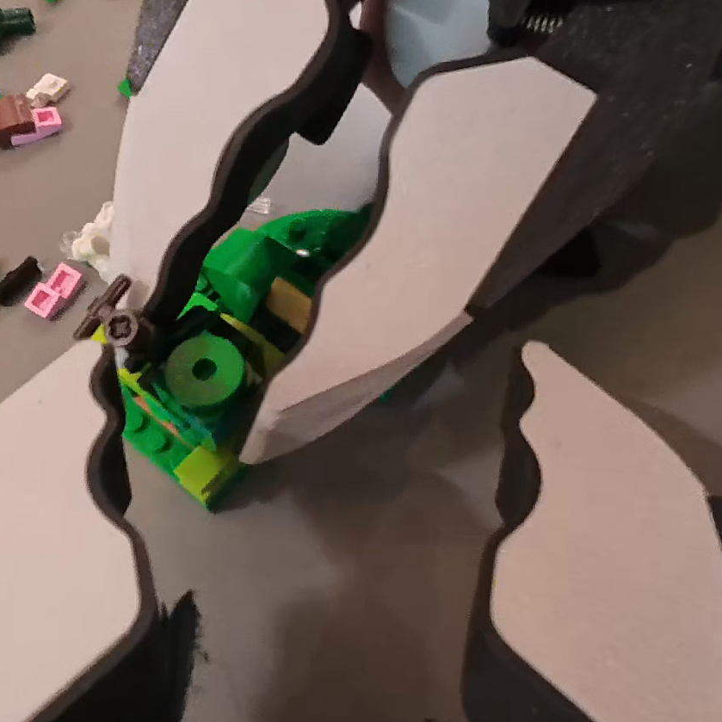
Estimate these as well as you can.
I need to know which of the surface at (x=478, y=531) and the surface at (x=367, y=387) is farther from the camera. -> the surface at (x=478, y=531)
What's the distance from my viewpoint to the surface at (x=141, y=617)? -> ~7.0 cm
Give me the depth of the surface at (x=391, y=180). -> ~12.4 cm
